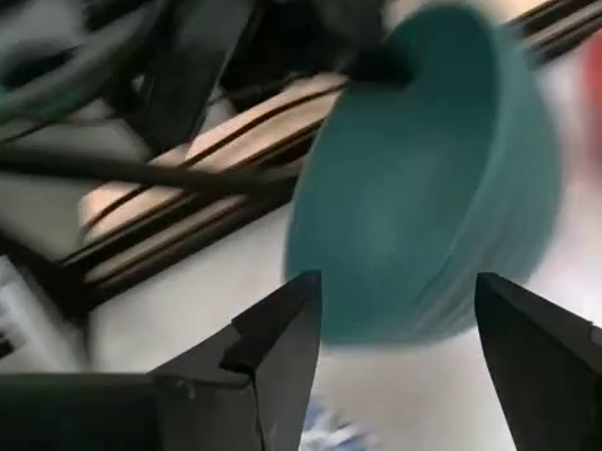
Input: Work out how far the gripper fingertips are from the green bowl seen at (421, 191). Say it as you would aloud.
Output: One hundred forty-nine millimetres
